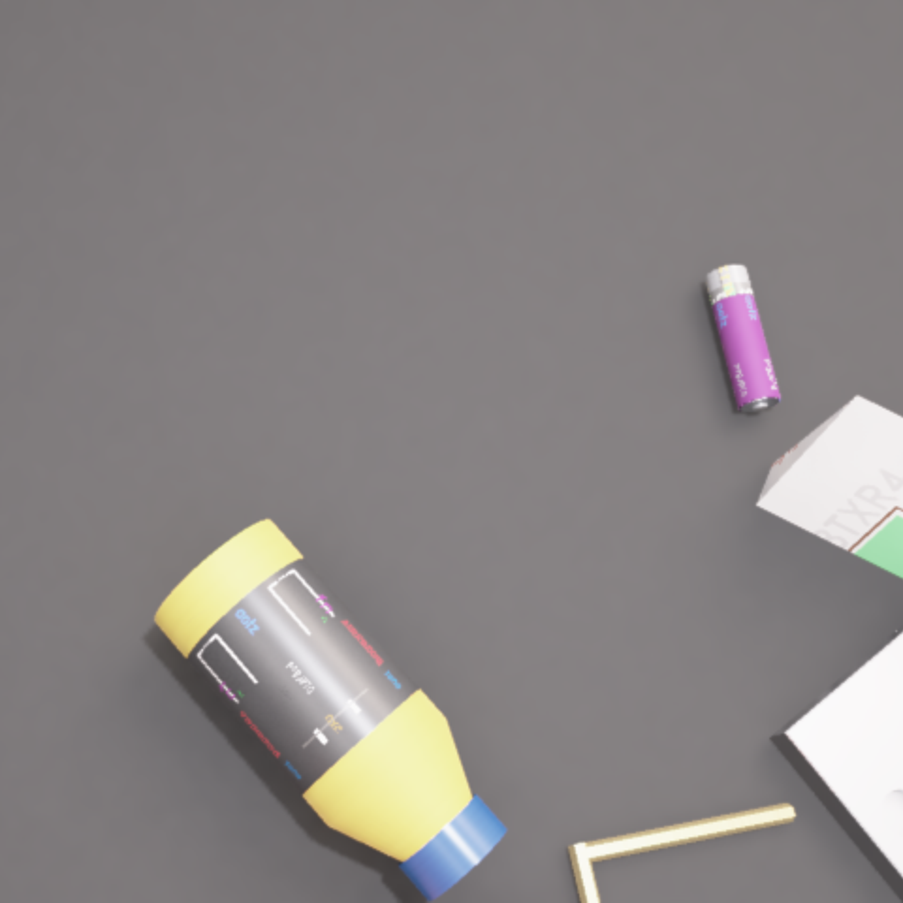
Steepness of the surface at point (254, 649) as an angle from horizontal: 25 deg
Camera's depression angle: 67 deg
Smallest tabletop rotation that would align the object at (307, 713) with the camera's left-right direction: 47 deg
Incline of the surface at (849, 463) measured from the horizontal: 75 deg
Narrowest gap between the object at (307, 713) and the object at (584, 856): 28 mm
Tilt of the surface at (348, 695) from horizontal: 4 deg
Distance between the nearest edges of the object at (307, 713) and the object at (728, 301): 154 mm
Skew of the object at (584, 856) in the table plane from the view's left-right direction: 12 deg
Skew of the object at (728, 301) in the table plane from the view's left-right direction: 80 deg
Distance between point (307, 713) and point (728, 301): 211 mm
